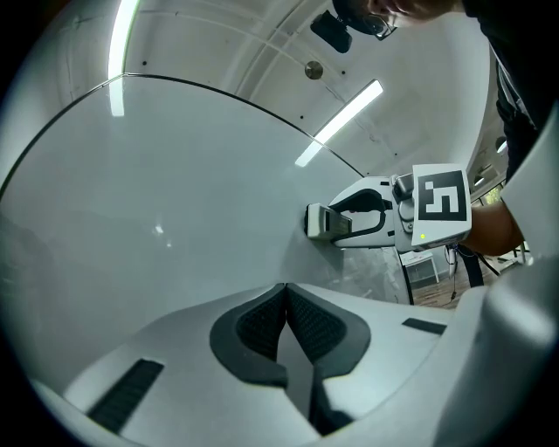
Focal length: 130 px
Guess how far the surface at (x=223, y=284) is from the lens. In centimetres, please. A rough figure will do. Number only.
11

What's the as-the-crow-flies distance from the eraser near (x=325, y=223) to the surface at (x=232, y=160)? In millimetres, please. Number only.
175

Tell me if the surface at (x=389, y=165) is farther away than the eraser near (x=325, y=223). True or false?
true

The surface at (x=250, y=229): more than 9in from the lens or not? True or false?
false

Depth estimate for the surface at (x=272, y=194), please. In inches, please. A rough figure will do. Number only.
8

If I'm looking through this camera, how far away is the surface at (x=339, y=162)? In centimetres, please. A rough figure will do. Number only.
54

